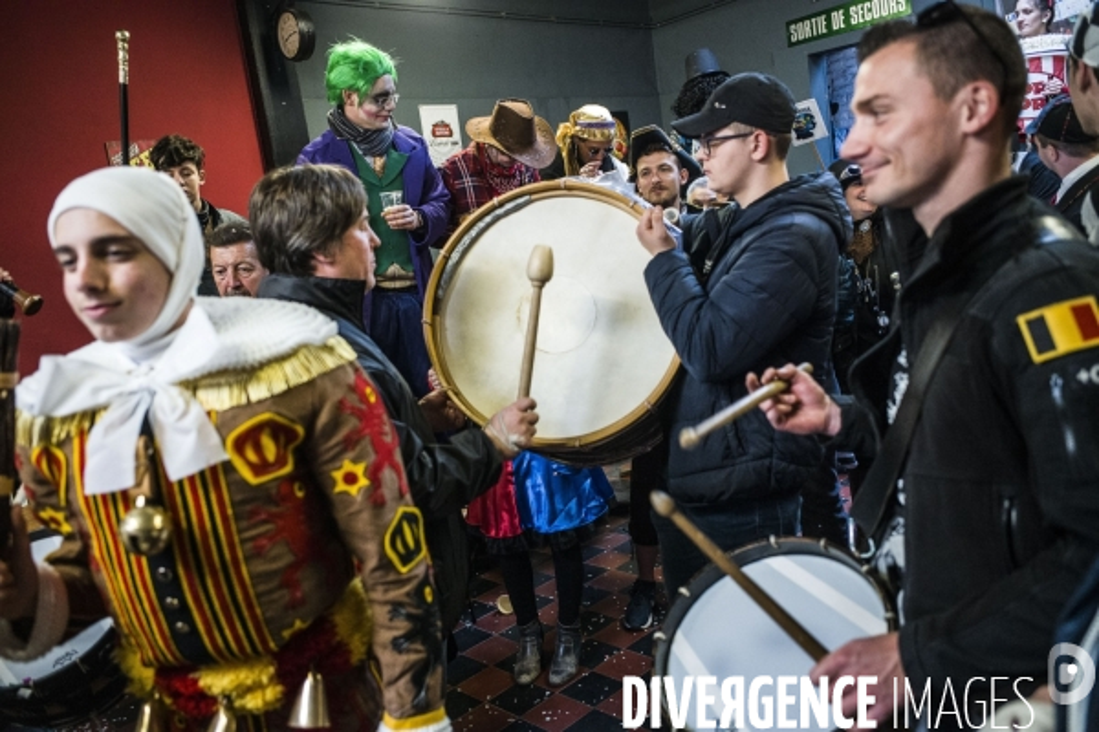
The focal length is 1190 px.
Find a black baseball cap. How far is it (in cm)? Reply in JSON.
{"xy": [744, 107], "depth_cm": 238.2}
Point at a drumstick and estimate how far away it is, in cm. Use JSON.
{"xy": [739, 575], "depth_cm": 175.8}
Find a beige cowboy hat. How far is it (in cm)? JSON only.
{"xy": [515, 132], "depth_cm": 399.2}
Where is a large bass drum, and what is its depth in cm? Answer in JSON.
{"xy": [574, 319], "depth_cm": 250.2}
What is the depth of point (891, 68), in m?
1.71
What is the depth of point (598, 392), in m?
2.47
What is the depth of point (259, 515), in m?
1.72
